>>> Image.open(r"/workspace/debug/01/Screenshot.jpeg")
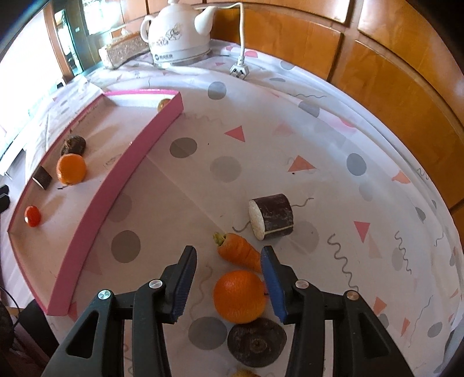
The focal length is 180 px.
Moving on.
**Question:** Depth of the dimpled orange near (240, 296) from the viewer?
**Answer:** It's about 10.1 centimetres away.

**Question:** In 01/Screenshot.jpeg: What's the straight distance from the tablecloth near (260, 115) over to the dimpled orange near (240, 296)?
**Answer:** About 21.1 centimetres, straight-line.

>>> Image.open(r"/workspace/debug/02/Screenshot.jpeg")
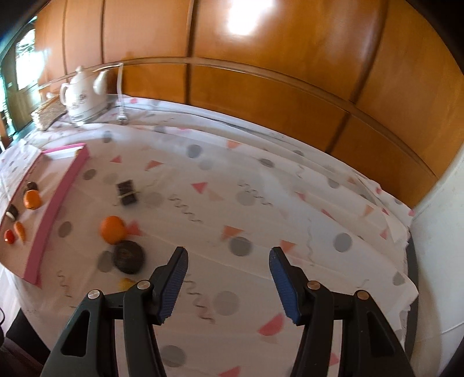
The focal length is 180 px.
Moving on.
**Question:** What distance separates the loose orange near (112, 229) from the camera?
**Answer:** I'd say 18.6 centimetres.

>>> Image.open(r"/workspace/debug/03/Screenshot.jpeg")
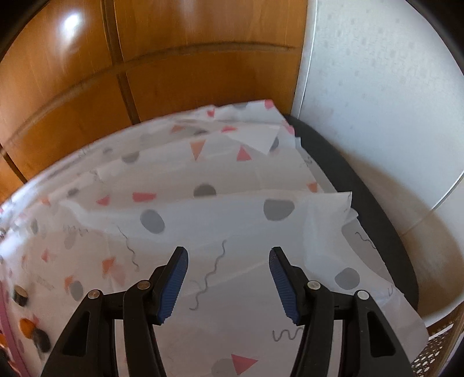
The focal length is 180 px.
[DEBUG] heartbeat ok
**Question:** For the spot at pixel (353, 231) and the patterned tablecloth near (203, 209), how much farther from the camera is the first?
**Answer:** 3.1 centimetres.

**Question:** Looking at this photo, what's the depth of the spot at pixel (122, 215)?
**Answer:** 19.0 centimetres, roughly.

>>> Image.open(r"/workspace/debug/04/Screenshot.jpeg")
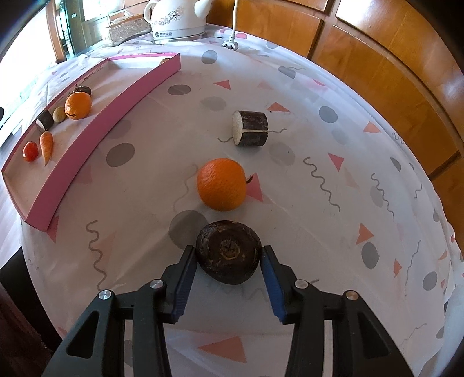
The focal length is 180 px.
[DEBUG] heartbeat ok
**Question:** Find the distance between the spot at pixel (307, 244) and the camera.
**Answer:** About 13.9 centimetres from the camera.

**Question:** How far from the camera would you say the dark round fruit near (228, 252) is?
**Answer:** Roughly 10.4 centimetres.

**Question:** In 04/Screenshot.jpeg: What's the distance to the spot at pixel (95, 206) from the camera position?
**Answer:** Roughly 12.5 centimetres from the viewpoint.

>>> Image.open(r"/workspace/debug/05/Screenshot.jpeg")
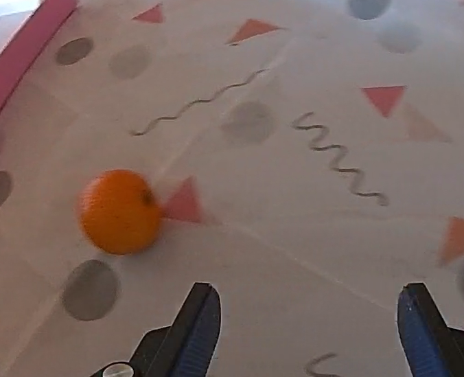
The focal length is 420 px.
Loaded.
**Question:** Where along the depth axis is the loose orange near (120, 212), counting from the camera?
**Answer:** Estimated at 18.0 centimetres.

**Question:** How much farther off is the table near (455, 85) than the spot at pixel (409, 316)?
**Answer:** 11.9 centimetres farther.

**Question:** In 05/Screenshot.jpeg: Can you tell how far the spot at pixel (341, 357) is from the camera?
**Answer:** I'd say 15.8 centimetres.

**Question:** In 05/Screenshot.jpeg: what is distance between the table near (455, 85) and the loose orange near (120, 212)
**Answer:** The distance is about 19.7 centimetres.

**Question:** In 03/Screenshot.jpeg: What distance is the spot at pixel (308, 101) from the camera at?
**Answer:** It's 35.9 centimetres away.

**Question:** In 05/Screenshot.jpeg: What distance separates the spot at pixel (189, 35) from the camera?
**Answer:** Roughly 27.8 centimetres from the viewpoint.

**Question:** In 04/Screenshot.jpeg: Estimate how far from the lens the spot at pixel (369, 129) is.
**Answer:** It's 18.9 centimetres away.

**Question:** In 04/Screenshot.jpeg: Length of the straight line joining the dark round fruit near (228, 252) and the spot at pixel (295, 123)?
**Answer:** My estimate is 18.3 centimetres.

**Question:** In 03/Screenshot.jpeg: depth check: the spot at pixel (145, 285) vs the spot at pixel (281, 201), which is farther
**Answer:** My answer is the spot at pixel (281, 201).

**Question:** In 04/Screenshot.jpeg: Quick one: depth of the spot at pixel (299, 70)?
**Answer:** Looks like 25.5 centimetres.

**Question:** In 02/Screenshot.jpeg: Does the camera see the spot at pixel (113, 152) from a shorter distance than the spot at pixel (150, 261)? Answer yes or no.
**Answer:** no

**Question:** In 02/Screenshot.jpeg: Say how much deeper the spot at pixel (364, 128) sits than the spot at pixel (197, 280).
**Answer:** Around 8.9 centimetres, I think.

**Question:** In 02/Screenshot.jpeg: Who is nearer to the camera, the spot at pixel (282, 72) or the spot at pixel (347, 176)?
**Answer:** Pretty sure it's the spot at pixel (282, 72).

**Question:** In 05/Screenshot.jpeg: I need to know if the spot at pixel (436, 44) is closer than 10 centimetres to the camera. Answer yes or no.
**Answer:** no

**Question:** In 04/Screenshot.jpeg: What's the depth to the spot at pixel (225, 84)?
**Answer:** That's 21.4 centimetres.

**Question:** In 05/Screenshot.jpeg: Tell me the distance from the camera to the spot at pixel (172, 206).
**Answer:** About 21.0 centimetres.

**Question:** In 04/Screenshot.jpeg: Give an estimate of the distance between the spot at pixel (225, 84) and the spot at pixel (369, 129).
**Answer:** Around 22.5 centimetres.

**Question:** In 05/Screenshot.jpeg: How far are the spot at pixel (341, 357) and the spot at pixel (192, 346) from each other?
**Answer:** Around 8.9 centimetres, point to point.

